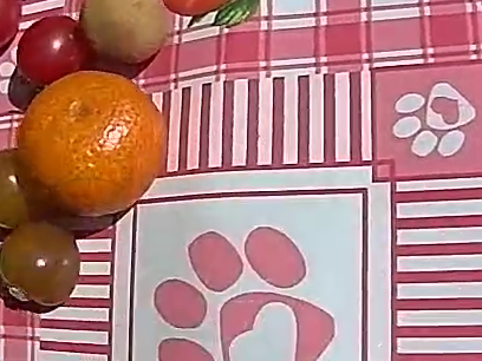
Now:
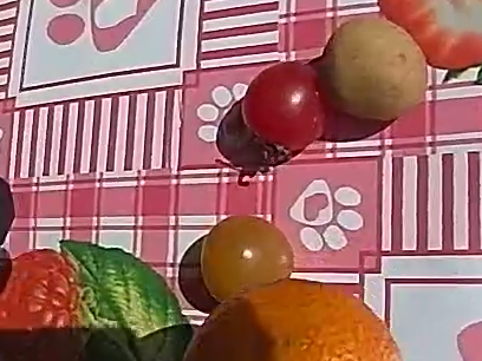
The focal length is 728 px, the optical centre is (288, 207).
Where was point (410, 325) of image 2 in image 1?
[151, 239]
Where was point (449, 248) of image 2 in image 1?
[183, 168]
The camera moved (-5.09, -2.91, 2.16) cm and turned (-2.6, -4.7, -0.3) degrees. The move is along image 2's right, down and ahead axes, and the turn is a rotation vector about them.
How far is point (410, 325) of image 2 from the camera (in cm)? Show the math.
Match in image 1: (151, 239)
Lens distortion: small
With the camera's turn undone = (151, 239) rotated by (2.6, 4.7, 0.3) degrees = (212, 205)
Disparity in x = 212 − 410 = -198 px
Pixels from centre = 212 − 288 = -76 px
Depth = (focal length × move right − pixels from centre × move ahead) ÷ disparity = (728 × (-5.09) − (-76) × 2.16) ÷ (-198) = (-3705.52 − (-164.16)) ÷ (-198) = -3541.36 ÷ (-198) = 17.9 cm
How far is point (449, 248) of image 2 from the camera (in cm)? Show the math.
Match in image 1: (183, 168)
Lens distortion: small
With the camera's turn undone = (183, 168) rotated by (2.6, 4.7, 0.3) degrees = (243, 135)
Disparity in x = 243 − 449 = -206 px
Pixels from centre = 243 − 288 = -45 px
Depth = (focal length × move right − pixels from centre × move ahead) ÷ disparity = (728 × (-5.09) − (-45) × 2.16) ÷ (-206) = (-3705.52 − (-97.2)) ÷ (-206) = -3608.32 ÷ (-206) = 17.5 cm
